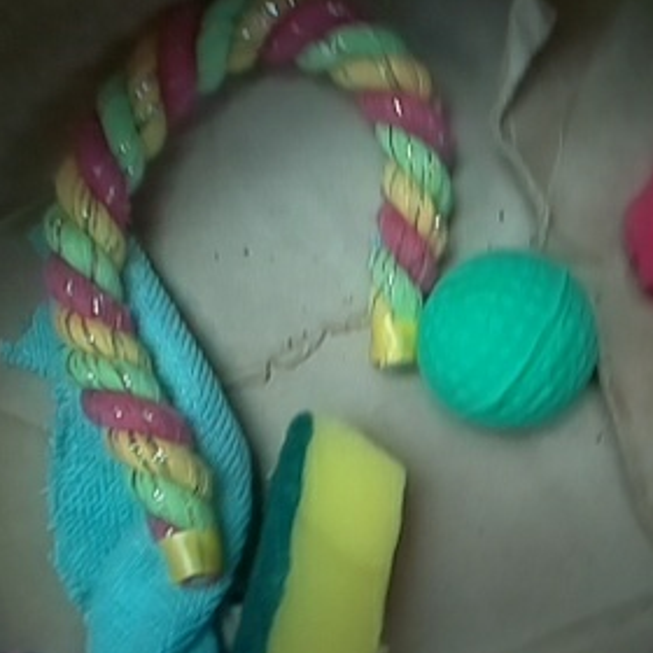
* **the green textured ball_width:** 4 cm.
